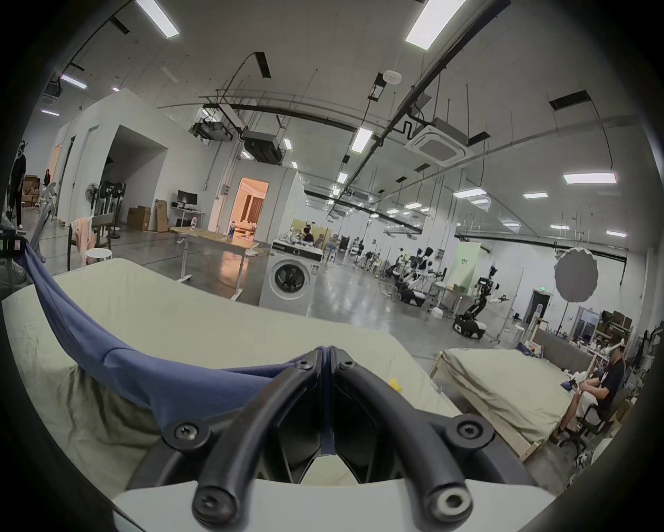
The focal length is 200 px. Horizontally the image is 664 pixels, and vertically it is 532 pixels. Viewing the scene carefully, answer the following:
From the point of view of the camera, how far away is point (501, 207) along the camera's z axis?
6683 mm

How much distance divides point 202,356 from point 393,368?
0.799 metres

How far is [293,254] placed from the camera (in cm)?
217.4

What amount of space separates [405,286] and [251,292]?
394.7 cm

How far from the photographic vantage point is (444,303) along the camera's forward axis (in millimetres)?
5572

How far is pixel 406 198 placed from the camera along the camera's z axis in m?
8.629

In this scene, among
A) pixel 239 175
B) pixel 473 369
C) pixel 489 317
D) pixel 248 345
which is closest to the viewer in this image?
pixel 248 345

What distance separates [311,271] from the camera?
7.318 ft

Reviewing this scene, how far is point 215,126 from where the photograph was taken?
4.275 metres

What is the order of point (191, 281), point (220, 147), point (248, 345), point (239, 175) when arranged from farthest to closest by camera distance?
point (239, 175) > point (220, 147) > point (191, 281) > point (248, 345)

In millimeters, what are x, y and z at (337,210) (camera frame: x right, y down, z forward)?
(226, -2468, 8478)

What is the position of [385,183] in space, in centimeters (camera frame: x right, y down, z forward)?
(255.5, -400.0, 876.2)

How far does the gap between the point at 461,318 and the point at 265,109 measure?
654.3 centimetres

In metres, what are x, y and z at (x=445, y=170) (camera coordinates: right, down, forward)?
(3.671, -3.093, 5.204)

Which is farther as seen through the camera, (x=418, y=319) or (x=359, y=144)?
(x=359, y=144)

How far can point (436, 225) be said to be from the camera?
6.555m

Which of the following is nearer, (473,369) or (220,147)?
(473,369)

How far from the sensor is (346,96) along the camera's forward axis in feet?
14.095

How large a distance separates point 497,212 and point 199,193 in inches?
493.99

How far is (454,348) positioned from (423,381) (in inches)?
39.38

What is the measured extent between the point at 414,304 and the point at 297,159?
26.307ft

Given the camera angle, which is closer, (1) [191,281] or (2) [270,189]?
(1) [191,281]

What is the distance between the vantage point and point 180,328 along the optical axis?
60.1 cm
